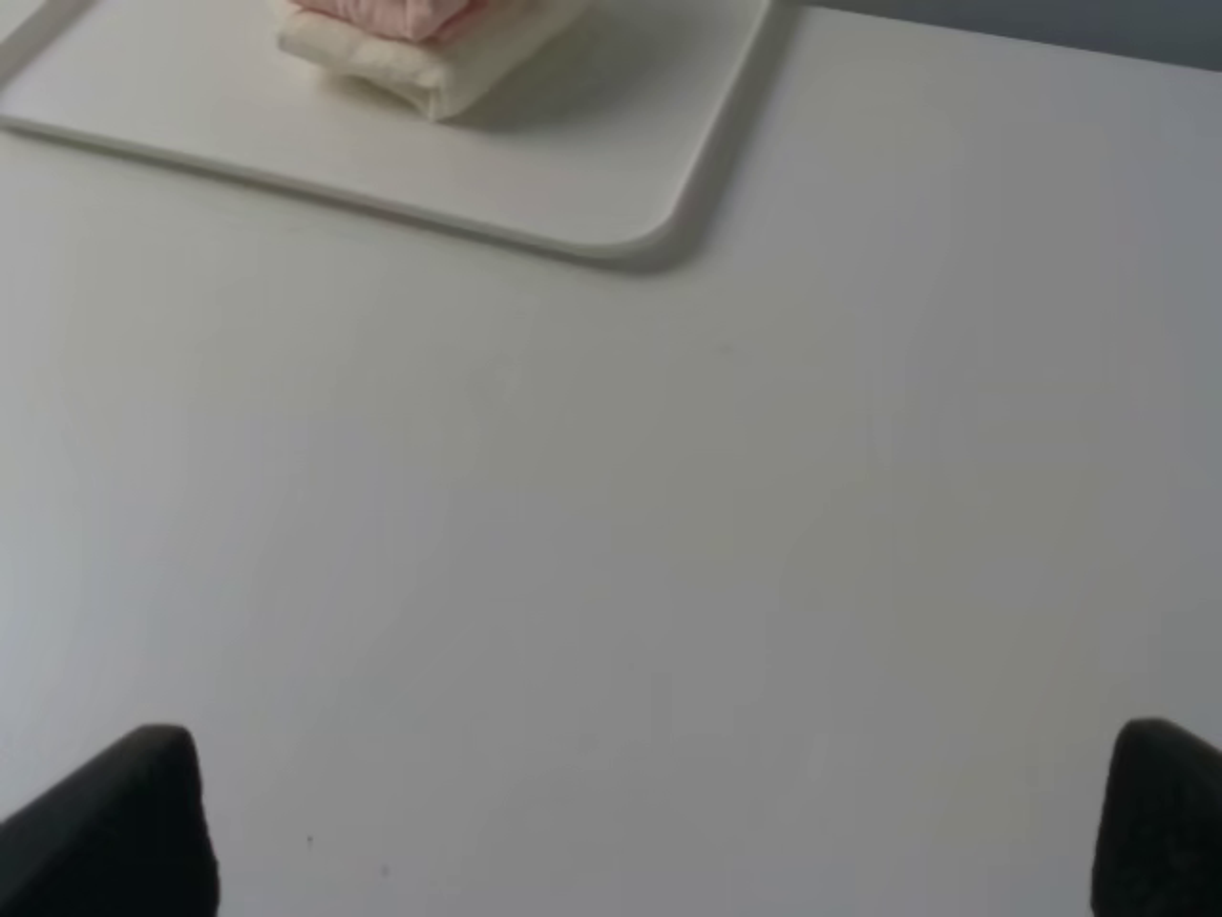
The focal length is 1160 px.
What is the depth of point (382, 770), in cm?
38.0
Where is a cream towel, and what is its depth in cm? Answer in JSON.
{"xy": [447, 56], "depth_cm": 54.5}
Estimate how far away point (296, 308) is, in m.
0.497
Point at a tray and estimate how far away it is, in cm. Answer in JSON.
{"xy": [573, 174], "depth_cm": 54.8}
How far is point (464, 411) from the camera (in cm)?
46.5
